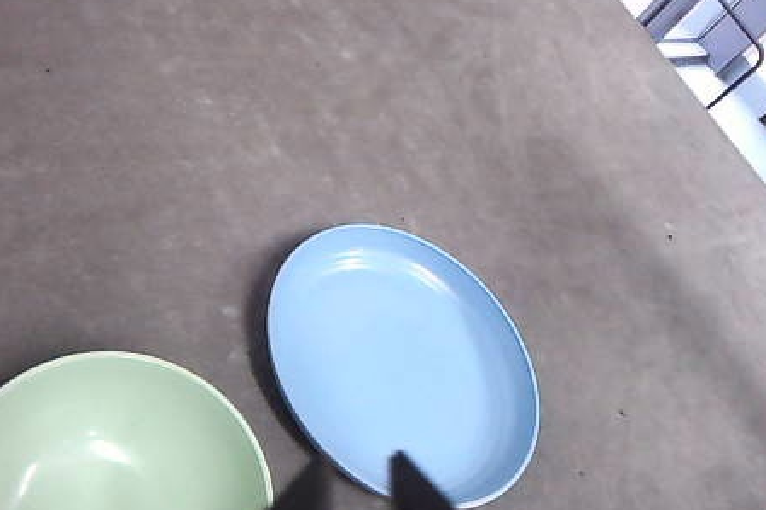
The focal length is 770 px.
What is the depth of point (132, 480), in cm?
38.9
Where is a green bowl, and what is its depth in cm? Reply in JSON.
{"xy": [104, 476], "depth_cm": 38.5}
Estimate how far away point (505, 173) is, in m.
0.706
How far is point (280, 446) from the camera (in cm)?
44.0
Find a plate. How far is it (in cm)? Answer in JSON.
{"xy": [396, 353], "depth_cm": 51.6}
